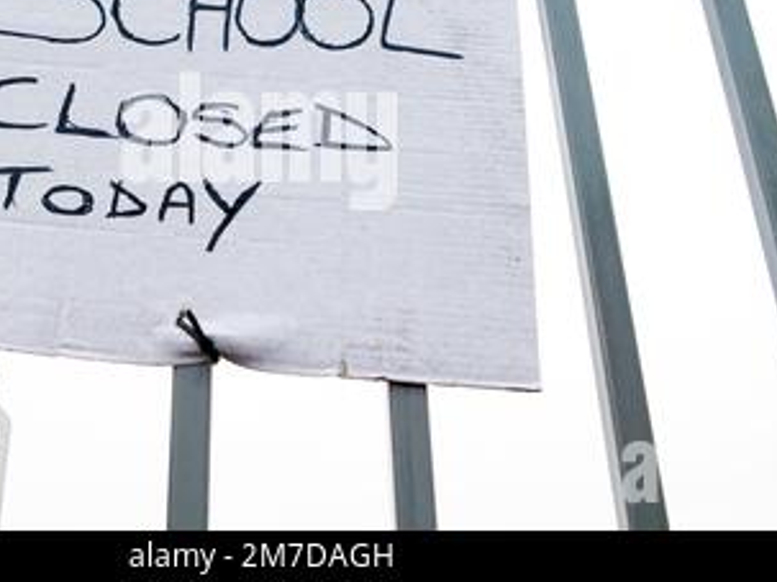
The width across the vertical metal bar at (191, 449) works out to 2.4 centimetres.
